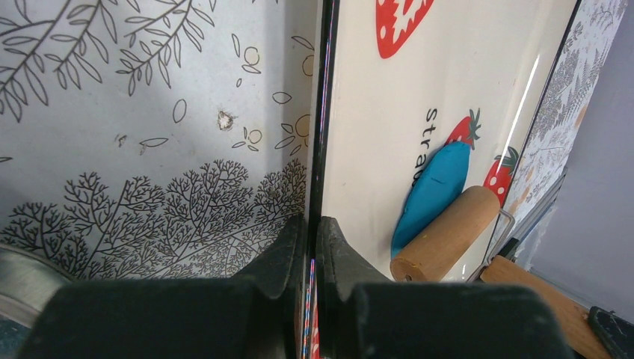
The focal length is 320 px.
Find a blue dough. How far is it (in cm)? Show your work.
Location: (439, 186)
Edges: (391, 251), (468, 146)
Size in the image = √((468 - 391)² + (251 - 146)²) = 130 px
Real size ≈ 9.9 cm
Distance = focal length · real size / size in the image = 320 · 9.9 / 130 = 24.4 cm
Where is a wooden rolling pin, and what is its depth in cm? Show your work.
Location: (428, 257)
Edges: (431, 223), (462, 254)
Size in the image = √((462 - 431)² + (254 - 223)²) = 44 px
Real size ≈ 3.0 cm
Distance = focal length · real size / size in the image = 320 · 3.0 / 44 = 21.8 cm
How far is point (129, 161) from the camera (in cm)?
9.5
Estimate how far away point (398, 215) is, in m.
0.21
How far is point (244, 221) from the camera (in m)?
0.13
